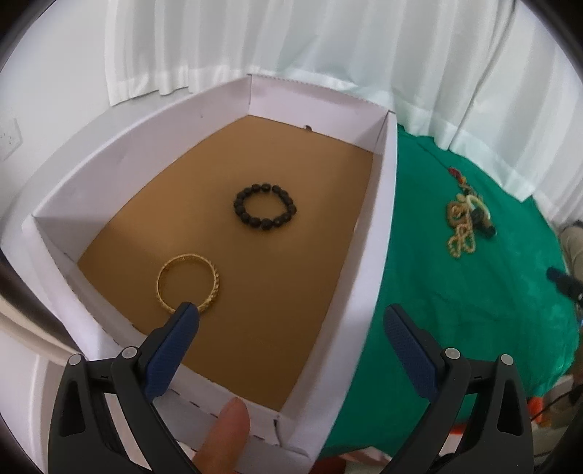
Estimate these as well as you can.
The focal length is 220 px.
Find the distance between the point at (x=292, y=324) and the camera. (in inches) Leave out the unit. 7.6
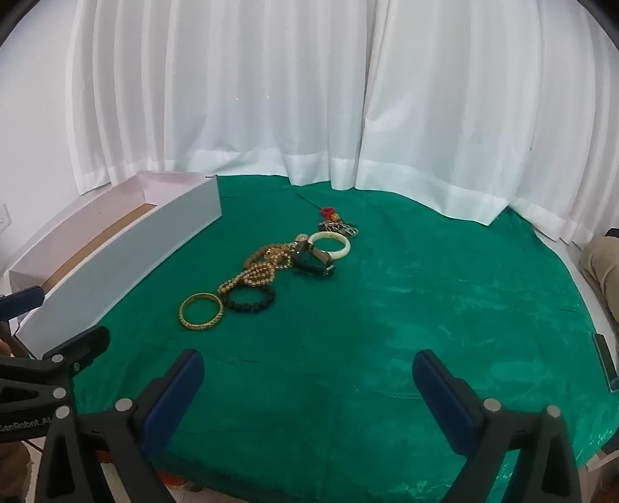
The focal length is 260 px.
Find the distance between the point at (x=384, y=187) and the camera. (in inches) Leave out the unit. 27.1
